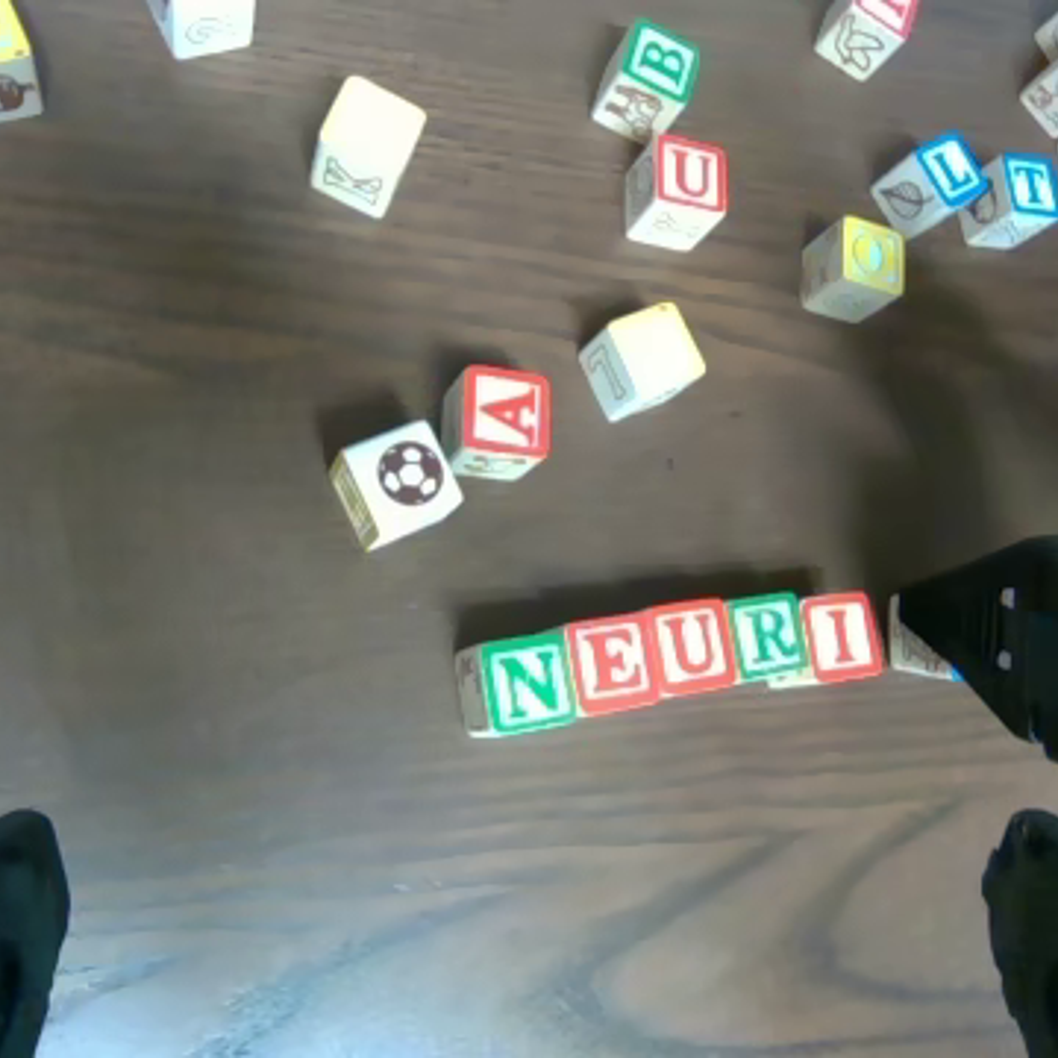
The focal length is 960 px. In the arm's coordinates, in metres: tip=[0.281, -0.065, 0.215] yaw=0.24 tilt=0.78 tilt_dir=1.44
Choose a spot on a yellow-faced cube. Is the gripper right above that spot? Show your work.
Yellow-faced cube: pixel (853, 254)
Where the gripper would land: (275, 808)
Gap right in the picture ≈ 0.208 m
Gap up in the picture ≈ 0.216 m
Picture right, in the arm's axes = (cos(yaw), sin(yaw)) = (cos(0.24), sin(0.24)) = (0.971, 0.238)
Picture up, in the arm's axes = (-sin(yaw), cos(yaw)) = (-0.238, 0.971)
Move = gap right × picture right + gap up × picture up = 0.208 × (0.971, 0.238) + 0.216 × (-0.238, 0.971) = (0.151, 0.259) m
Target = tip + move = (0.281, -0.065) + (0.151, 0.259) = (0.432, 0.194) m
Distance to move = √(0.151² + 0.259²) = 0.300 m
Lined up (within 0.02 m)? 0.300 ≥ 0.02, so no
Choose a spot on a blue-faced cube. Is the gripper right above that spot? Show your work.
Blue-faced cube: pixel (1018, 210)
Where the gripper would land: (275, 808)
Gap right in the picture ≈ 0.301 m
Gap up in the picture ≈ 0.257 m
Picture right, in the arm's axes = (cos(yaw), sin(yaw)) = (cos(0.24), sin(0.24)) = (0.971, 0.238)
Picture up, in the arm's axes = (-sin(yaw), cos(yaw)) = (-0.238, 0.971)
Move = gap right × picture right + gap up × picture up = 0.301 × (0.971, 0.238) + 0.257 × (-0.238, 0.971) = (0.231, 0.321) m
Target = tip + move = (0.281, -0.065) + (0.231, 0.321) = (0.512, 0.256) m
Distance to move = √(0.231² + 0.321²) = 0.395 m
Lined up (within 0.02 m)? 0.395 ≥ 0.02, so no
